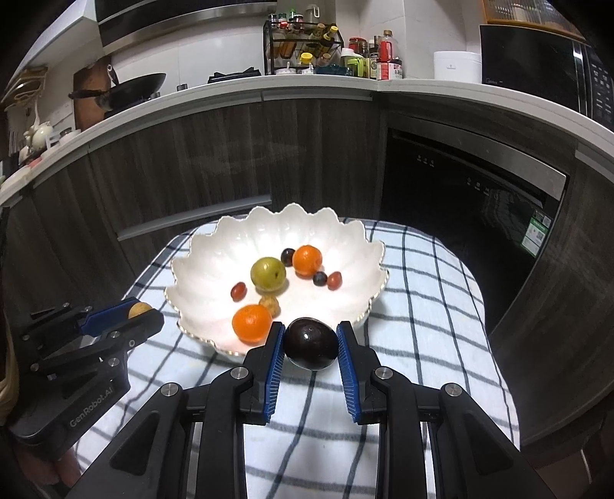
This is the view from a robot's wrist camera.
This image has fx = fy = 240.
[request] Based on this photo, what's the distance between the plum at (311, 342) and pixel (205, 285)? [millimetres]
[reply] Around 264 millimeters.
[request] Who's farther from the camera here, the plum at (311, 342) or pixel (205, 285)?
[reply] I think pixel (205, 285).
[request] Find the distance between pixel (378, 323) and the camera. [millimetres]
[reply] That's 288 millimeters.
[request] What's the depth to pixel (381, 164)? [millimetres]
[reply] 774 millimeters, roughly.
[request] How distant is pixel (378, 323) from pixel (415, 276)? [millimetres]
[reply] ~114 millimeters
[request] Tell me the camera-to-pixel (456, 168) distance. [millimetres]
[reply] 462 millimeters or so.
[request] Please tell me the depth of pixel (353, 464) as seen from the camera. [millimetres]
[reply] Its depth is about 155 millimeters.
